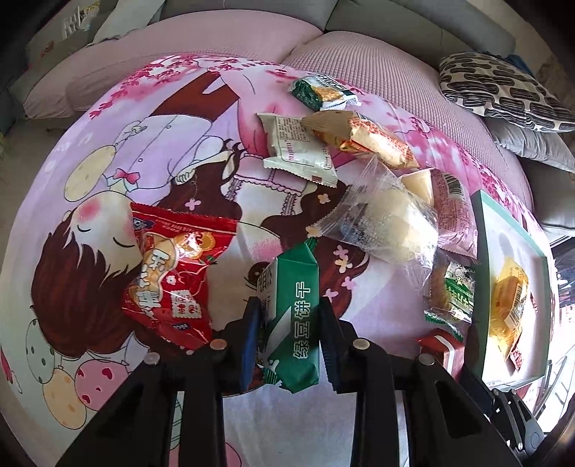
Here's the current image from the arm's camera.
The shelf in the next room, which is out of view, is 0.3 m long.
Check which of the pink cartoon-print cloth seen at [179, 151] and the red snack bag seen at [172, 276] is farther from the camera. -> The pink cartoon-print cloth
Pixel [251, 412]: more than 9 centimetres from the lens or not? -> Yes
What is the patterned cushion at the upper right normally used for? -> It is normally used for leaning or resting on comfortably.
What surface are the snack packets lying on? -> A table with a pink cartoon-print cloth
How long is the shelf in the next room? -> The shelf in the next room is 0.3 m long.
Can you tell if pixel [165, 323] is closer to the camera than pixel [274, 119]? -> Yes
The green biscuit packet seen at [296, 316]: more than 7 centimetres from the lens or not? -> Yes
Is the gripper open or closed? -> The gripper is open, with its black fingers spread apart.
